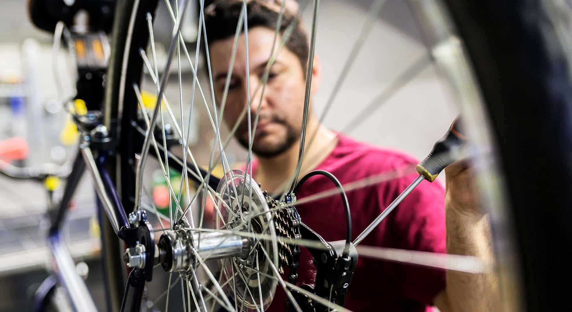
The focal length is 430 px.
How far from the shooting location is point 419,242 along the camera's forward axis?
0.60 meters

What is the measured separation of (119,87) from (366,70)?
1149 millimetres

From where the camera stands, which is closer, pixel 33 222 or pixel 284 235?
pixel 284 235

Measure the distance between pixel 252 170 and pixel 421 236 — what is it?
0.51 m

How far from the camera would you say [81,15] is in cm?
76

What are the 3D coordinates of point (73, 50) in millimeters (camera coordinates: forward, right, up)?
(695, -339, 168)

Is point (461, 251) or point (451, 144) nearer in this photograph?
point (451, 144)

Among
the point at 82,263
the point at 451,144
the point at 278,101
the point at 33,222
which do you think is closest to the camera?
the point at 451,144

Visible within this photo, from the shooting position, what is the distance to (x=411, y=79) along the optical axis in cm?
24

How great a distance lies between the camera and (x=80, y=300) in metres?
0.70

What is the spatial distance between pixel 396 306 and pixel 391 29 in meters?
1.00

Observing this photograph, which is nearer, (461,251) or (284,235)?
(284,235)

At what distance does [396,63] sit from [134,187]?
1.15 m

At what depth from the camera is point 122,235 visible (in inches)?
16.7

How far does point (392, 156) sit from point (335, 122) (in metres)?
0.98

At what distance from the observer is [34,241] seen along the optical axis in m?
1.75

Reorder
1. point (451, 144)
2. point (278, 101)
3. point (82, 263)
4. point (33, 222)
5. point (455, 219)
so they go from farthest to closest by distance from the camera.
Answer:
point (33, 222)
point (82, 263)
point (278, 101)
point (455, 219)
point (451, 144)

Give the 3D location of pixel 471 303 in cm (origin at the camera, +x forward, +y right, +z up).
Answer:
(49, 21, -17)

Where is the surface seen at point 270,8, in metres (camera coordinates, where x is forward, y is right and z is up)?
(0.74, -0.03, 0.25)

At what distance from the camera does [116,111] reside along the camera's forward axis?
1.92 feet

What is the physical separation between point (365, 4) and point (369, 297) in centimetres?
113

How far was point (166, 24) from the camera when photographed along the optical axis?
78.7 inches

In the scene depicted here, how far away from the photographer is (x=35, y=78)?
182 centimetres
